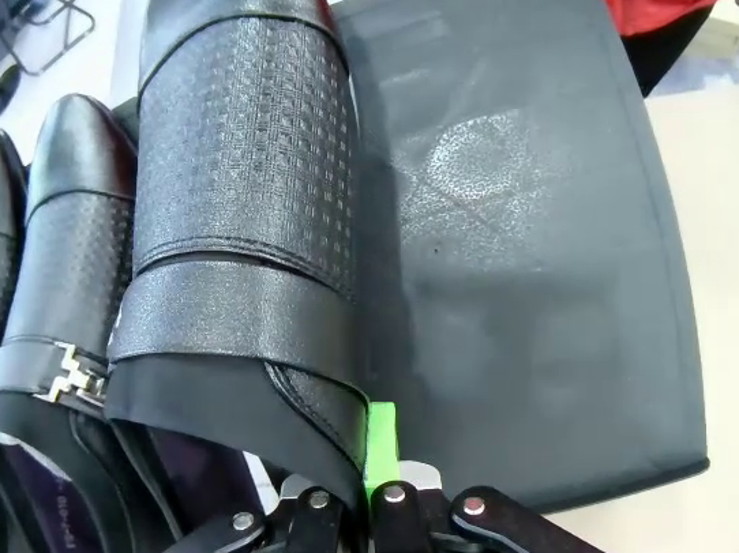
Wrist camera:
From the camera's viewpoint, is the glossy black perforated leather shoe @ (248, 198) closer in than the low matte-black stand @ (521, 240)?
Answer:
Yes.
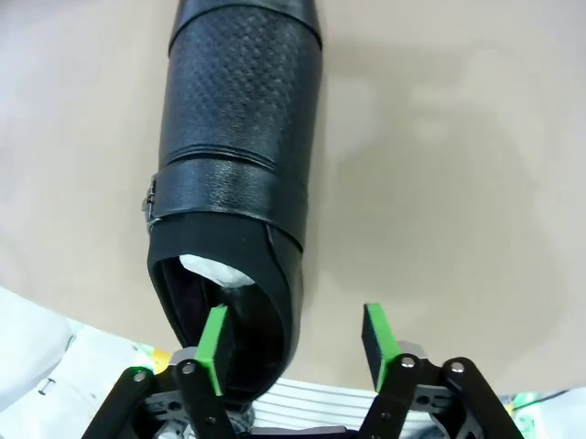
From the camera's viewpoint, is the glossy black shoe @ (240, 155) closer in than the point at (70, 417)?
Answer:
Yes.
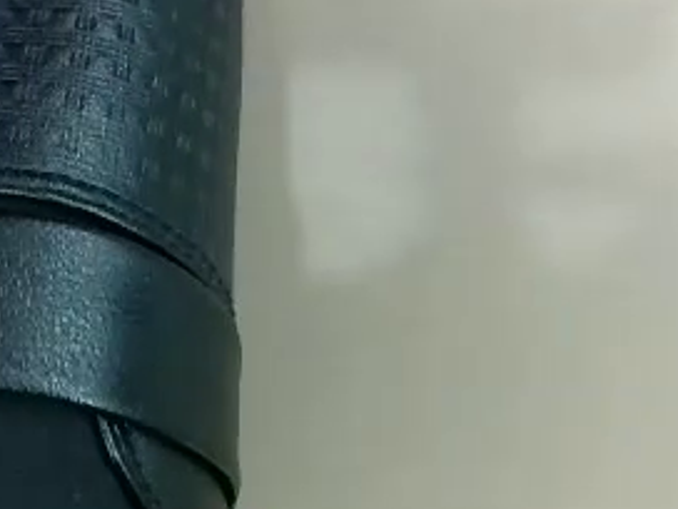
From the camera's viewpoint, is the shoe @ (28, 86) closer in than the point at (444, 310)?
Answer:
Yes.
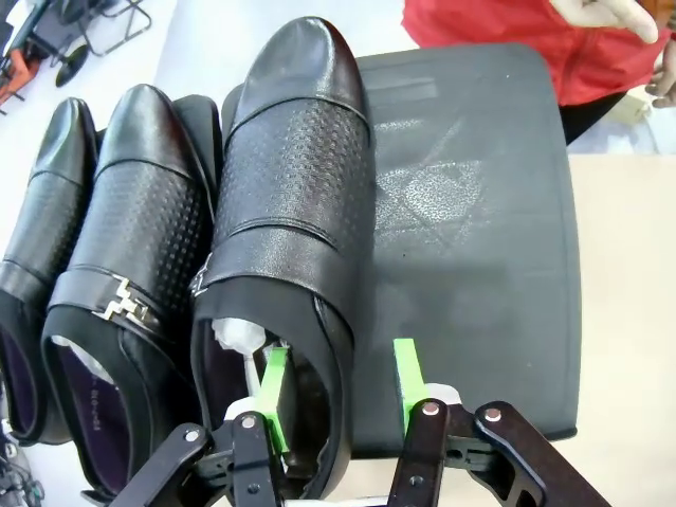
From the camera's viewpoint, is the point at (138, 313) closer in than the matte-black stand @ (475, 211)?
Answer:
Yes.
